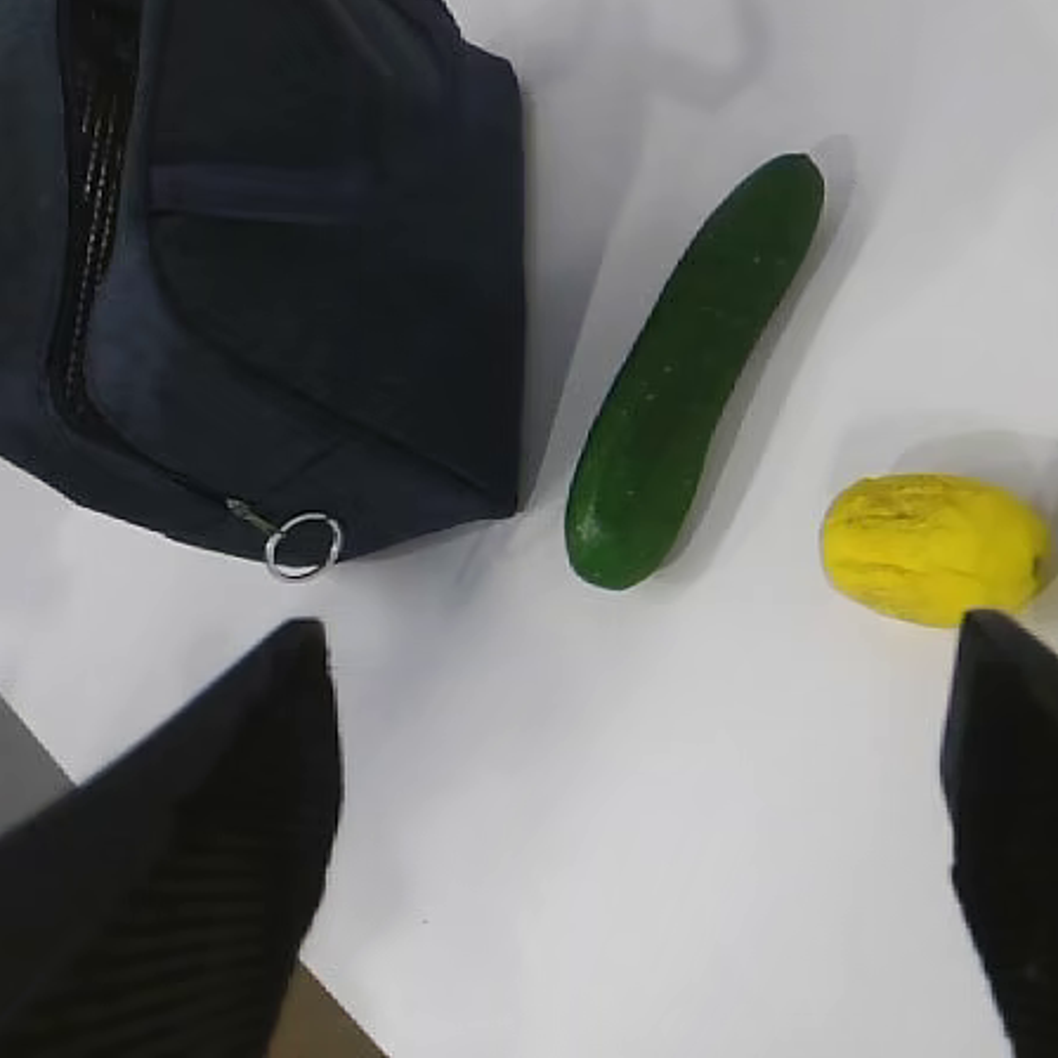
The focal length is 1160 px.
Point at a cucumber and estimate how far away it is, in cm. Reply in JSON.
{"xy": [693, 364], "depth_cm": 41.3}
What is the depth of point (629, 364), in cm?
42.2
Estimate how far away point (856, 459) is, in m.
0.404
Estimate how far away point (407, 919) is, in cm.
44.5
